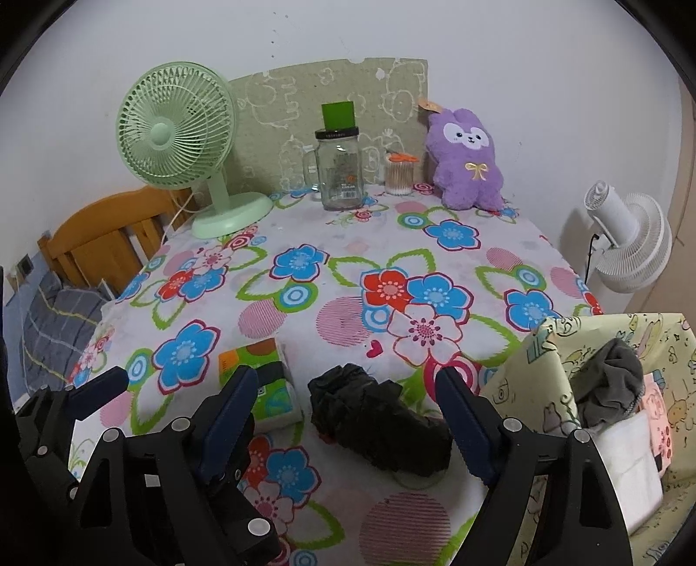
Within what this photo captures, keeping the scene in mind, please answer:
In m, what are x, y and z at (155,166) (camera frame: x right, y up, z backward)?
(-0.291, 0.200, -0.295)

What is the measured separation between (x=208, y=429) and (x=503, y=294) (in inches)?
11.53

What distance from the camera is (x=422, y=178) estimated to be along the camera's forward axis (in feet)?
1.732

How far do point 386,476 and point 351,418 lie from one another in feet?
0.164

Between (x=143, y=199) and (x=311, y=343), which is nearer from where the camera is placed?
(x=311, y=343)

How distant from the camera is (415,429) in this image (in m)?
0.142

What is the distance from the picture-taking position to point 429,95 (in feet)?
1.328

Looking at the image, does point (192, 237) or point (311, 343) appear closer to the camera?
point (311, 343)

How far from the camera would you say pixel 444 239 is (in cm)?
34.8

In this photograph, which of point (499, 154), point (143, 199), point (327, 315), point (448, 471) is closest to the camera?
point (448, 471)

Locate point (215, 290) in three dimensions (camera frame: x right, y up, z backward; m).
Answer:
(-0.164, 0.011, -0.312)

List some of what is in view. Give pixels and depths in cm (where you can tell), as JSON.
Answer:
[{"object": "grey garment", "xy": [611, 383]}, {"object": "crumpled black cloth", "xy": [376, 420], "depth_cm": 14.7}, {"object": "yellow patterned fabric bin", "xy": [543, 370], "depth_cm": 9.3}, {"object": "white fan", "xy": [627, 243]}]

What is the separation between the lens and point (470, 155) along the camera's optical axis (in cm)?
37.9

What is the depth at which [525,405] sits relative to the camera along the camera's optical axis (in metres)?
0.103

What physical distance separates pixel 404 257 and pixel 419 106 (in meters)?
0.342

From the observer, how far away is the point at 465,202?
1.326 feet

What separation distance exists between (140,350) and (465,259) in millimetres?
414

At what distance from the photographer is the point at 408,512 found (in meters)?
0.125
